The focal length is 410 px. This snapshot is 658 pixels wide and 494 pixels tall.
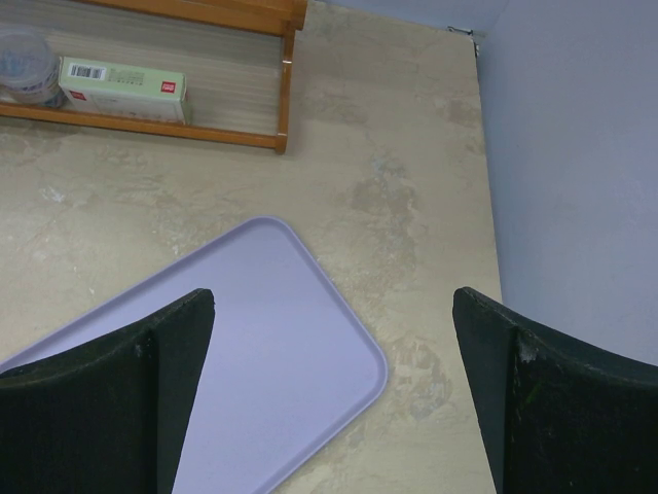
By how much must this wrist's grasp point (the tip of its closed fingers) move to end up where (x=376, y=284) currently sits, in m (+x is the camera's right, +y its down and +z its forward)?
(0.046, 0.019, 0.291)

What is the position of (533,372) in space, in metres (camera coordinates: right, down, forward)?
(0.044, 0.027, 0.090)

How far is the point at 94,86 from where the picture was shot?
381mm

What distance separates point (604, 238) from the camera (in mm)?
365

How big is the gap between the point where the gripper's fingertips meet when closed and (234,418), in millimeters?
270

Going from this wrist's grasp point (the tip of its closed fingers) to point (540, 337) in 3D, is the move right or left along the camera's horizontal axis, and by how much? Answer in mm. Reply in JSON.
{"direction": "right", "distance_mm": 49}

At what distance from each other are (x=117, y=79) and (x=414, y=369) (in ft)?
1.357

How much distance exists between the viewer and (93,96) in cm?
38.8

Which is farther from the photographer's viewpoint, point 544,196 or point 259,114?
point 259,114

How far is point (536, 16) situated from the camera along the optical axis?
1.614ft

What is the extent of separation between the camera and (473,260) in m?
0.478

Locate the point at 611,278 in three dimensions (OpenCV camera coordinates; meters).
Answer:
(0.244, 0.023, 0.354)

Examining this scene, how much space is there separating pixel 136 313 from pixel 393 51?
46.8 centimetres

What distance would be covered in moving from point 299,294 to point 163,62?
319 millimetres

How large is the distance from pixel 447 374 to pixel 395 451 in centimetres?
9.6

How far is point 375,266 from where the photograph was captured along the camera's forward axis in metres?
0.448

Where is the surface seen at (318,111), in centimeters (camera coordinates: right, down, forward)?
(-2.2, -17.4, 49.9)

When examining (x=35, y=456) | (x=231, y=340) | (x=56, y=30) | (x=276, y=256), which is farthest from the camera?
(x=56, y=30)

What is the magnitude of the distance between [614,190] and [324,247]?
281 millimetres

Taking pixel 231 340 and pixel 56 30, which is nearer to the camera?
pixel 231 340

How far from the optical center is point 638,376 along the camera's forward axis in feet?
0.219

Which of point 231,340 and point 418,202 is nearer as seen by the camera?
point 231,340

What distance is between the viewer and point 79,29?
461mm

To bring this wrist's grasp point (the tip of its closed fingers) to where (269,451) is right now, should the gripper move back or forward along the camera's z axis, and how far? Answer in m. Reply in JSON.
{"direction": "forward", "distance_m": 0.213}

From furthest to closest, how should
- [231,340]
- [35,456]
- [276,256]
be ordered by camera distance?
[276,256] → [231,340] → [35,456]

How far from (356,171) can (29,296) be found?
0.353m

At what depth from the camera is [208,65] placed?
48.4cm
